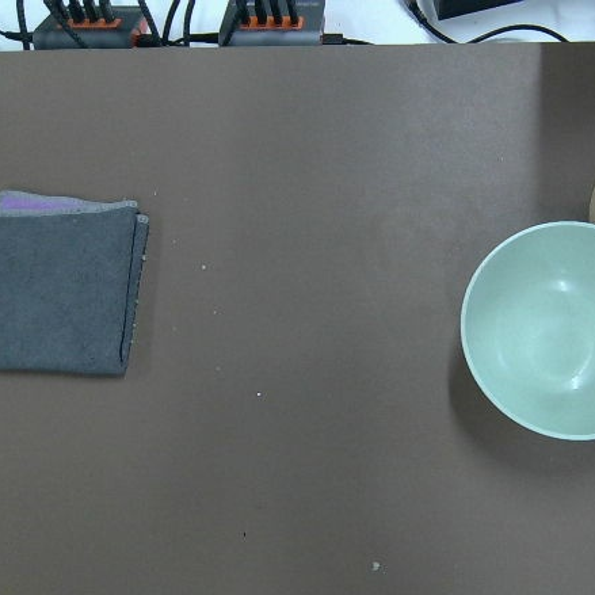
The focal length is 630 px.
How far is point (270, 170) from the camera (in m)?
0.467
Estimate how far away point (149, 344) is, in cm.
44.4
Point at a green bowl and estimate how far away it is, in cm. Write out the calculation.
Location: (572, 317)
Opposite edges: (573, 222), (573, 438)
Span in the image = 438 - 222 = 216 px
True span: about 13.3 cm
Depth = focal length * true span / span in the image = 630 * 13.3 / 216 = 38.8 cm
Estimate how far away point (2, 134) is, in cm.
48.2
